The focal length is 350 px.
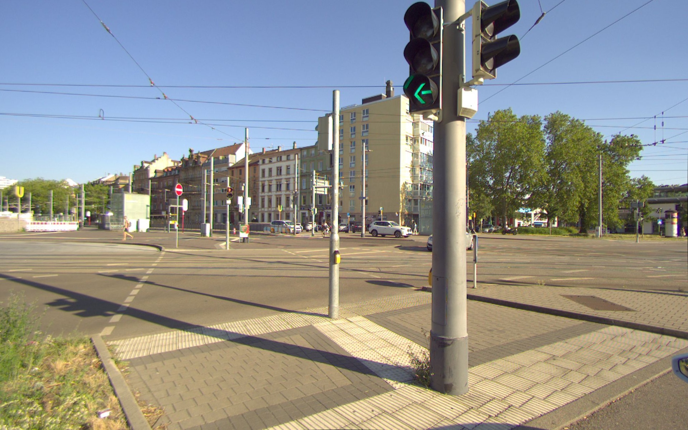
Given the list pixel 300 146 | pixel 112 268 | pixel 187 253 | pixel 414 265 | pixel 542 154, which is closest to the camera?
pixel 112 268

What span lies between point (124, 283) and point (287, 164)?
236 ft

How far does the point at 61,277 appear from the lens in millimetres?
8695

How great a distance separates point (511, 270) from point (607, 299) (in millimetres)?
4537

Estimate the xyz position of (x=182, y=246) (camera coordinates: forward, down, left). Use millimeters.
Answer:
(17871, 1416, 8322)

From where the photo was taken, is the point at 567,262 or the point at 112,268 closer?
the point at 112,268

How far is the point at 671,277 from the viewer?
10.1m

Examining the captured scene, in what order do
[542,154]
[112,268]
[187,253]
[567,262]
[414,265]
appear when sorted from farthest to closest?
[542,154] → [187,253] → [567,262] → [414,265] → [112,268]

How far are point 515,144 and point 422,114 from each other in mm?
55340

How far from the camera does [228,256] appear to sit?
560 inches

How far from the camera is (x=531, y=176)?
55055mm

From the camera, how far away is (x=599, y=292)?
7.00 metres

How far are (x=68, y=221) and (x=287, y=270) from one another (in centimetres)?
4567

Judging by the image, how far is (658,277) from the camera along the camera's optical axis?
974 centimetres

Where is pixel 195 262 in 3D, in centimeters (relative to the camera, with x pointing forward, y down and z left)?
(1186, 146, 507)

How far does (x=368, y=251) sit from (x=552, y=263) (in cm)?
770

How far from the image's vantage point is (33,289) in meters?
7.21

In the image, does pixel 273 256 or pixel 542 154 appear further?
pixel 542 154

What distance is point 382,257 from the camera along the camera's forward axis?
14.0 metres

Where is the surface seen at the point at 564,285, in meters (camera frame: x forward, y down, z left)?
(7.74, 1.43, -4.79)

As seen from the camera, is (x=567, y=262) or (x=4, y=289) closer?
(x=4, y=289)

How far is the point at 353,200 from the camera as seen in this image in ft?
220

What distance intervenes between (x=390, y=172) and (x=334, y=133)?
187 feet
